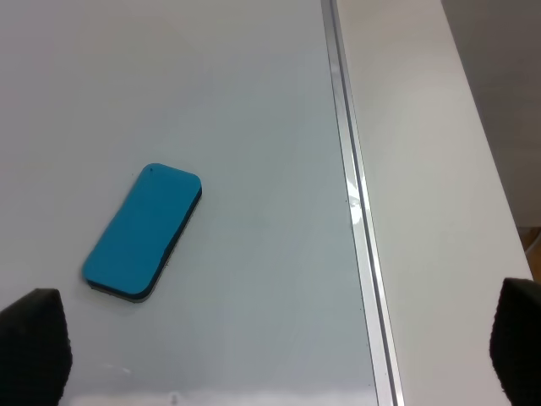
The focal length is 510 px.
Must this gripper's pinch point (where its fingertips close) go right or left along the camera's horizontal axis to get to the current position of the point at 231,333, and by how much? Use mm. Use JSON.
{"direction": "left", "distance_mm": 30}

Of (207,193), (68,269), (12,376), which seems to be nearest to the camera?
(12,376)

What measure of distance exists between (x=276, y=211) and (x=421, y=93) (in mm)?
214

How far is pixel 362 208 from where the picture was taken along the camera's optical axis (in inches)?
16.57

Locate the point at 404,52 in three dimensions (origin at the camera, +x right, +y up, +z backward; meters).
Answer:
(0.148, 0.167, -0.557)

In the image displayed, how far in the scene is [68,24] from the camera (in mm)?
559

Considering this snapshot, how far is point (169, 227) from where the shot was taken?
380mm

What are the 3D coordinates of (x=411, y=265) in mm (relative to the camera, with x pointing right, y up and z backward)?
(109, -45, -390)

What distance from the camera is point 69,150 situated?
0.446 metres

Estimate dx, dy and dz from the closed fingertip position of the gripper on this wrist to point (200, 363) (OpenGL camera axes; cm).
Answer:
(-4.9, -7.2, -21.6)

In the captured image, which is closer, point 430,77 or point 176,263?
point 176,263

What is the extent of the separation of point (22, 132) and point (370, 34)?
37.6cm

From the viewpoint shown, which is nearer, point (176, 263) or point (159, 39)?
point (176, 263)

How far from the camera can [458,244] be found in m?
0.404

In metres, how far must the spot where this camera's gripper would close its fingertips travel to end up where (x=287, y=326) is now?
0.240

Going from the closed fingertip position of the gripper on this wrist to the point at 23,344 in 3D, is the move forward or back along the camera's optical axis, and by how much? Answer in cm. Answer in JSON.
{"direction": "back", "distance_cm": 2.0}

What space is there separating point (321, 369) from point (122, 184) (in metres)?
0.219

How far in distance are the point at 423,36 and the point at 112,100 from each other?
0.346 meters

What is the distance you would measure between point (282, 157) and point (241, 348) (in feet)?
0.586

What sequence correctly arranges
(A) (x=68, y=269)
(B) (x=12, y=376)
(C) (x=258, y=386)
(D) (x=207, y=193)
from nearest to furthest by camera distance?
1. (B) (x=12, y=376)
2. (C) (x=258, y=386)
3. (A) (x=68, y=269)
4. (D) (x=207, y=193)

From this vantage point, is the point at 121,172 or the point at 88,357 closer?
the point at 88,357

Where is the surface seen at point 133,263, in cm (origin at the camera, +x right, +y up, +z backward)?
(-9.6, -4.0, -36.1)

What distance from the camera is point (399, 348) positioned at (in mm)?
348

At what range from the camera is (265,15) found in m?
0.584

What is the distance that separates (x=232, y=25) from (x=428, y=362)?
40.8cm

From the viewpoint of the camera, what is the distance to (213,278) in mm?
374

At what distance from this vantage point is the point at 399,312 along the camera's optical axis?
0.365 metres
